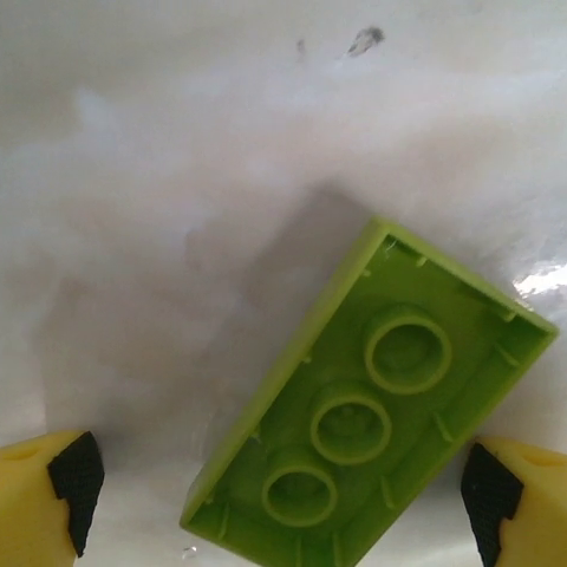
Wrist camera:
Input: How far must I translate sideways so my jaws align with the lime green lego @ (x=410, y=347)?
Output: 21 millimeters to the right, approximately.
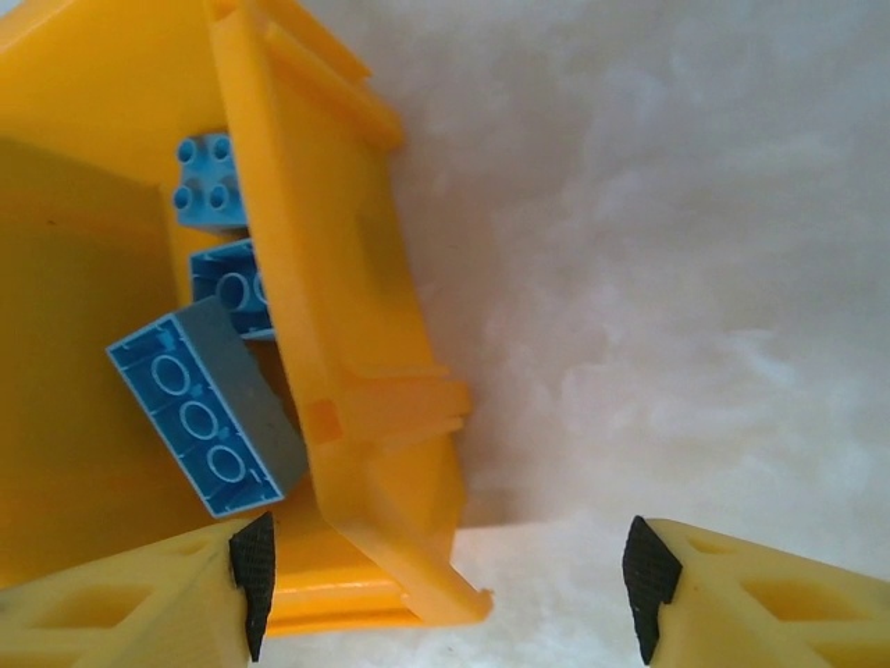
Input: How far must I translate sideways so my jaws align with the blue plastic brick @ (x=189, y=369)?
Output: 75 millimeters to the left, approximately.
